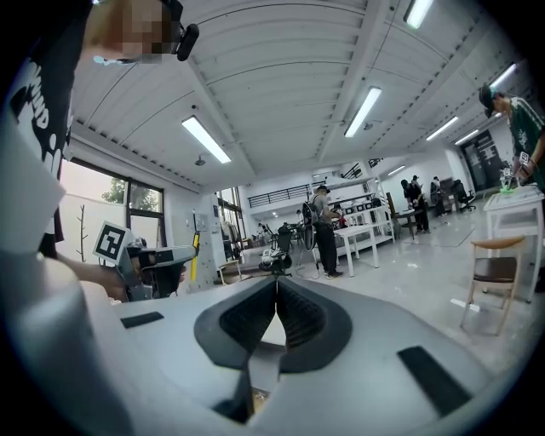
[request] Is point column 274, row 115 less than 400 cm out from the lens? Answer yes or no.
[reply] Yes
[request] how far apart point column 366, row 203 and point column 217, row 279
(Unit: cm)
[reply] About 440.9 cm
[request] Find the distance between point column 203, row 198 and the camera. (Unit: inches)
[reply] About 160.2 in
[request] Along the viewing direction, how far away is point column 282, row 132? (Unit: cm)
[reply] About 235.1 cm
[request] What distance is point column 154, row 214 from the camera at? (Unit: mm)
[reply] About 2451 mm
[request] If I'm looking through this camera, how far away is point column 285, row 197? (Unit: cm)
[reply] About 435.0 cm
